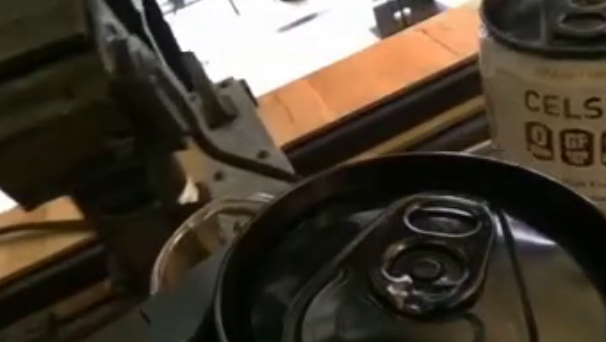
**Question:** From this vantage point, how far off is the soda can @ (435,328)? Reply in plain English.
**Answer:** 67 mm, roughly.

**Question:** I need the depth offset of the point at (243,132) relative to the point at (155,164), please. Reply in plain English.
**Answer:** 112 mm farther.

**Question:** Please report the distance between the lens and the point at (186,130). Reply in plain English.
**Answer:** 301 mm from the camera.

